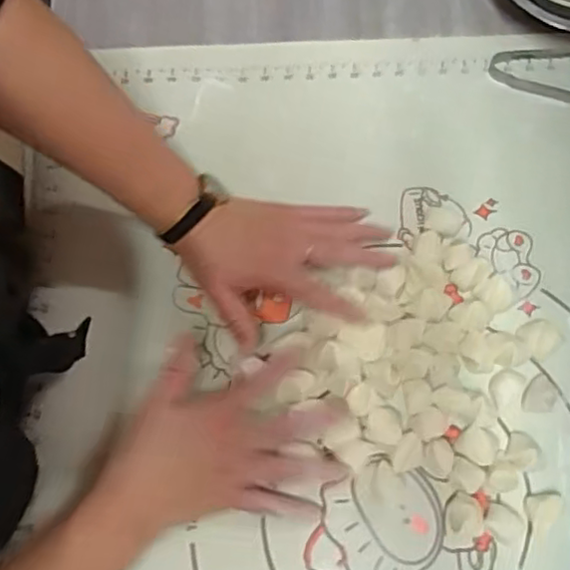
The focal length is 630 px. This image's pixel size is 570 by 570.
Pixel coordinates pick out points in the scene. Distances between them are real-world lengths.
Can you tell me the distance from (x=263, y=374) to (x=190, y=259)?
0.101m

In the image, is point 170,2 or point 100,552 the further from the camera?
point 170,2

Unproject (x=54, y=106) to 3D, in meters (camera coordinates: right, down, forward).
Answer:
(-0.134, -0.110, 0.412)

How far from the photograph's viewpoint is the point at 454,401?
464mm

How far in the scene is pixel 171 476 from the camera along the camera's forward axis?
456 mm

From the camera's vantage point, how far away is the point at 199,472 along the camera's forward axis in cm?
46.0

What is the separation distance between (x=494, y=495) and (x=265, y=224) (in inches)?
10.55

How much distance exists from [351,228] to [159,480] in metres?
0.226

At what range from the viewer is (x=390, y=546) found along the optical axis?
0.470 metres

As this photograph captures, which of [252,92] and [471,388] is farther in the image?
[252,92]

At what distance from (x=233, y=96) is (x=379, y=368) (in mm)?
271

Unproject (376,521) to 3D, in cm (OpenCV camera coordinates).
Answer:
(7.1, 17.6, 47.5)

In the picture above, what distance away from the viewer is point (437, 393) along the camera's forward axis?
1.538 ft

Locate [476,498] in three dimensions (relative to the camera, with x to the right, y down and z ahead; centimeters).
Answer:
(14.3, 15.9, 45.6)

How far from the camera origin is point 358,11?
565mm

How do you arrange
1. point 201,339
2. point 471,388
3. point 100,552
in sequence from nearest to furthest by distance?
point 100,552 → point 471,388 → point 201,339

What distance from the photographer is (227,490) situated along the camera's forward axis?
465 millimetres

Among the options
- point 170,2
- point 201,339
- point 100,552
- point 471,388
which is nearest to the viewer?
point 100,552

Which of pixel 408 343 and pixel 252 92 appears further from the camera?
pixel 252 92

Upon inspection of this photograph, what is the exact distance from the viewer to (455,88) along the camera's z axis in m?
0.539

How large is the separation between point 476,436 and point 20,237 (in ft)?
1.326

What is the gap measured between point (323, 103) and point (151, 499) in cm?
34.1

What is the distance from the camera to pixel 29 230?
56.8 centimetres
